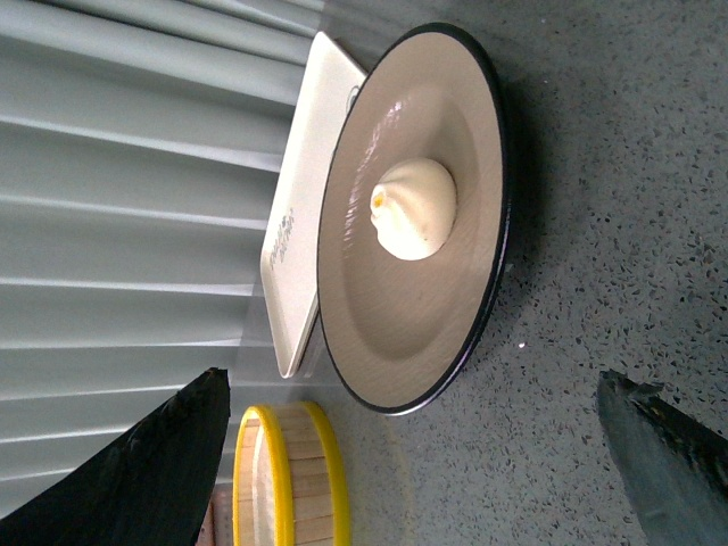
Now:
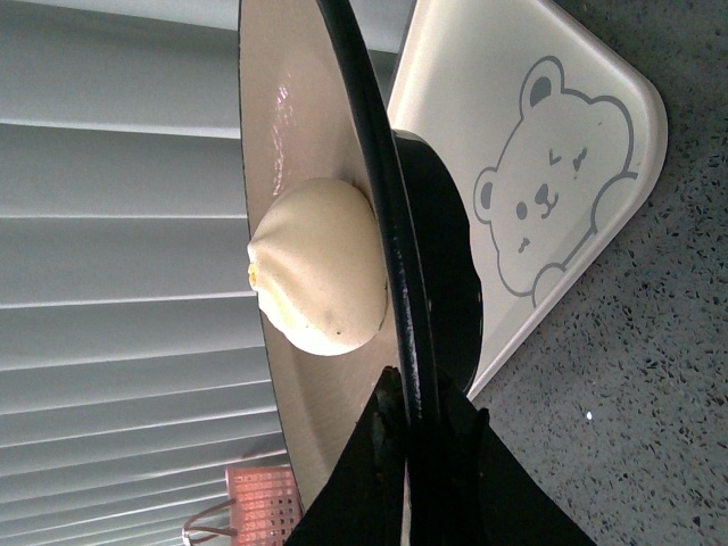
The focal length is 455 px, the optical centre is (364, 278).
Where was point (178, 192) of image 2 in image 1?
[134, 190]
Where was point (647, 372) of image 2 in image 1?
hidden
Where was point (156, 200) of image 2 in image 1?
[116, 194]
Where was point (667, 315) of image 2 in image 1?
hidden
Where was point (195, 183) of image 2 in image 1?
[148, 185]
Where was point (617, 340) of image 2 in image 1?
hidden
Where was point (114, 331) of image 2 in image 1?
[54, 317]
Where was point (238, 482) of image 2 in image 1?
hidden
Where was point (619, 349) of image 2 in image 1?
hidden
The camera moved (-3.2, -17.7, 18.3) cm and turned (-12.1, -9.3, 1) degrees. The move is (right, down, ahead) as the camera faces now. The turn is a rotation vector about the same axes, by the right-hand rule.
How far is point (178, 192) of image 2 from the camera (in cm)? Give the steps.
Same point in image 1: (134, 190)
Lens distortion: small
Corrected for the turn = (134, 190) rotated by (12.1, 9.3, -1) degrees = (207, 98)
Shift in y = 98 - 192 = -94 px
Pixels from centre = 98 - 278 = -180 px
Depth = (focal length * move down - pixels from centre * move ahead) / shift = (455 * (-17.7) - (-180) * 18.3) / (-94) = (-8053.5 - (-3294)) / (-94) = -4759.5 / (-94) = 50.6 cm
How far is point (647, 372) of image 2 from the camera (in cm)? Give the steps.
Same point in image 1: hidden, so can't triangulate
Estimated depth ≈ 16.8 cm
